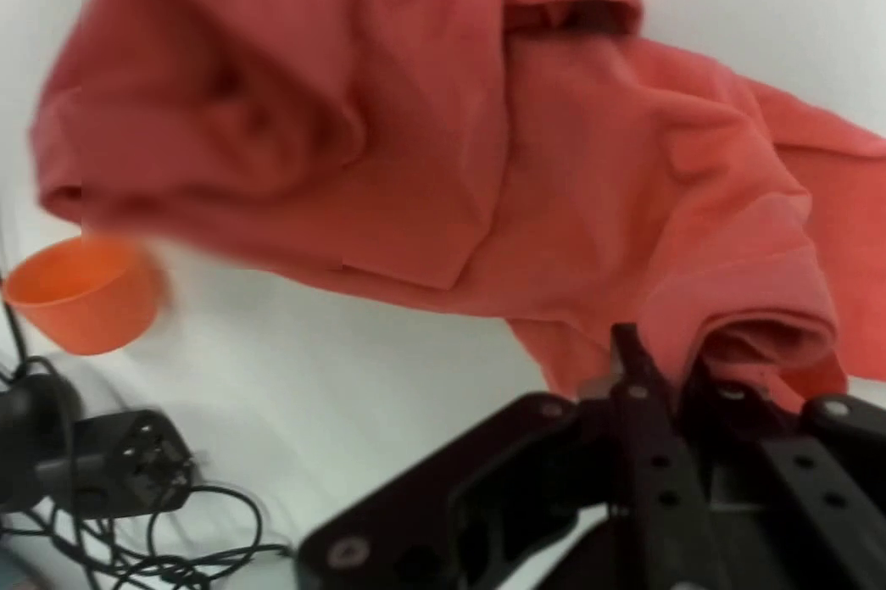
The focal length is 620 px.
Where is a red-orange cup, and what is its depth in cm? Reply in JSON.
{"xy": [85, 286], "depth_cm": 31.1}
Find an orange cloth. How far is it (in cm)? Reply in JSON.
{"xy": [431, 141], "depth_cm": 21.3}
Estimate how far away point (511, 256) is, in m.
0.234
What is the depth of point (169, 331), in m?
0.354
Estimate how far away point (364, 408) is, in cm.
35.7
